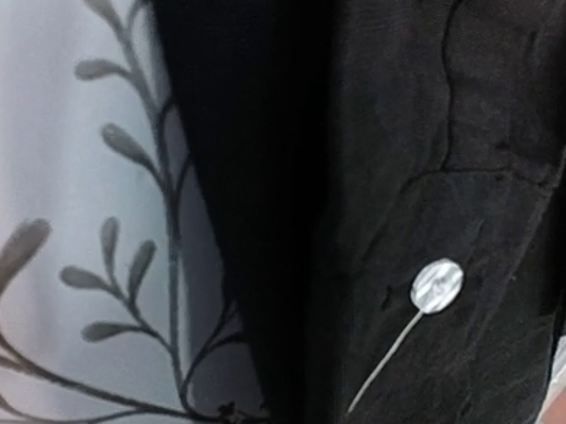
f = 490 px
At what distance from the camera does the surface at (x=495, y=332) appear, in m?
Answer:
~0.131 meters
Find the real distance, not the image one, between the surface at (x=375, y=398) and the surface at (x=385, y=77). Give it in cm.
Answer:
~6.9 centimeters
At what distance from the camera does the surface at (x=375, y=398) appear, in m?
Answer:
~0.102 meters
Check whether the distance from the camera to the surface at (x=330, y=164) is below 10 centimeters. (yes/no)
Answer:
yes
